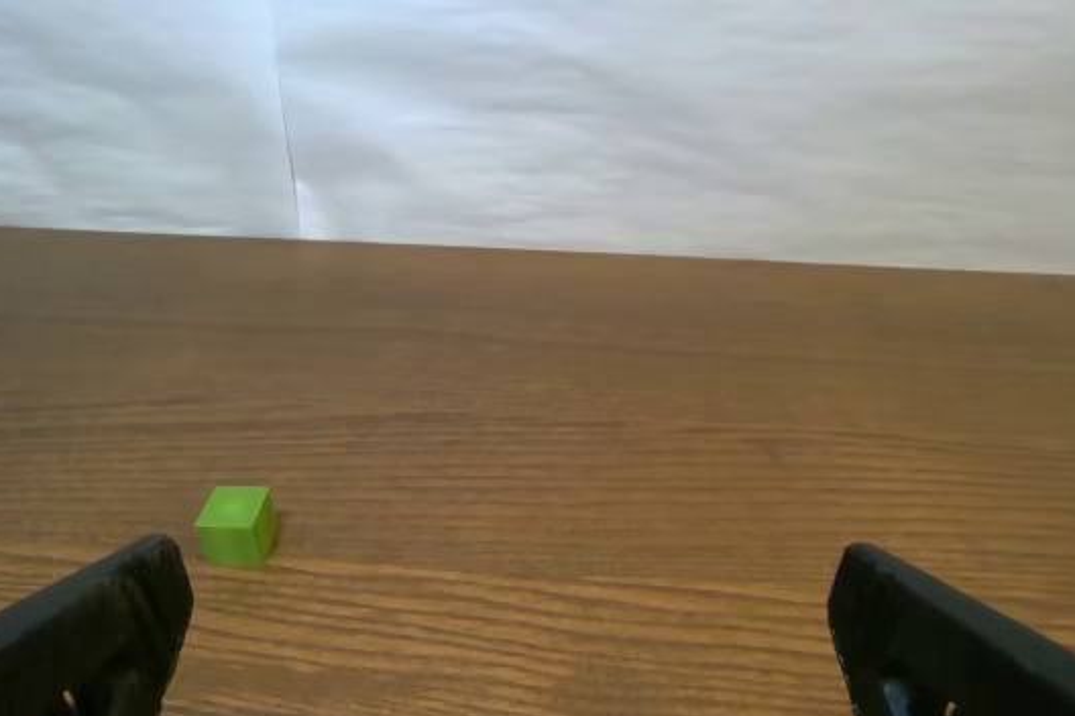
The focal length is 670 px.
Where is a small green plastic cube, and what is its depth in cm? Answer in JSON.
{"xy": [239, 519], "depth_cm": 30.0}
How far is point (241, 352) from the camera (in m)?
0.47
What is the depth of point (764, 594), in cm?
30.5
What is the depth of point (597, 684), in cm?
26.5
